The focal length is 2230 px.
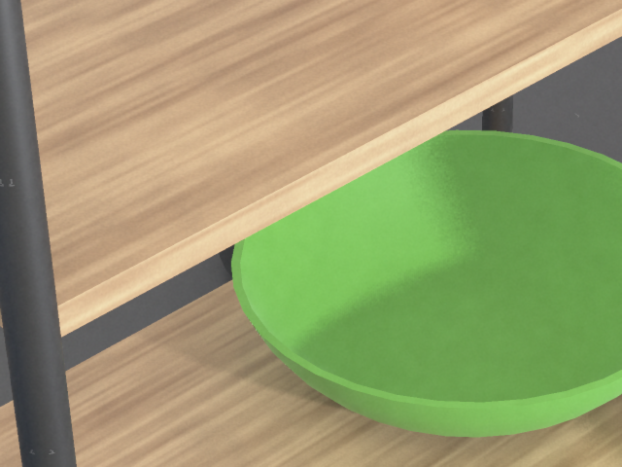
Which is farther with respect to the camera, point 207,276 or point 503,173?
point 207,276

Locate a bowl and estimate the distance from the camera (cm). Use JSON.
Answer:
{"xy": [451, 286], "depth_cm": 79.0}

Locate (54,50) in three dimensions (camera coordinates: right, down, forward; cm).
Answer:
(-6.5, -4.6, 56.3)

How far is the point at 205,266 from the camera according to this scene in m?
1.16

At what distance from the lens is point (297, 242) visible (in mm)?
778

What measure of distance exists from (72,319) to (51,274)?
0.064 feet

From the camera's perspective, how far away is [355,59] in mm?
554

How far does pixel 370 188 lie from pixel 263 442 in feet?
0.37

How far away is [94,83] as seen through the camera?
0.55 metres

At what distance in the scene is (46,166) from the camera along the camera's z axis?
519 mm

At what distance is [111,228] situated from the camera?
0.50 metres

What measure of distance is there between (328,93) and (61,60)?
0.07 meters

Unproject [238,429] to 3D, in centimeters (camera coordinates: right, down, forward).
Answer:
(-2.4, 6.5, 73.6)

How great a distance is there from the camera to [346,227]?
792 mm

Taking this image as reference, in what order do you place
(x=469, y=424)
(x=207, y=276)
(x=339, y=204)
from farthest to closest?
(x=207, y=276) → (x=339, y=204) → (x=469, y=424)

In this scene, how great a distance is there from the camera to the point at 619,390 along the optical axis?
69.6 cm

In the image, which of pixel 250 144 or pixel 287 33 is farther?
pixel 287 33

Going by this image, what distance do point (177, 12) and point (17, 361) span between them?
13.9 centimetres
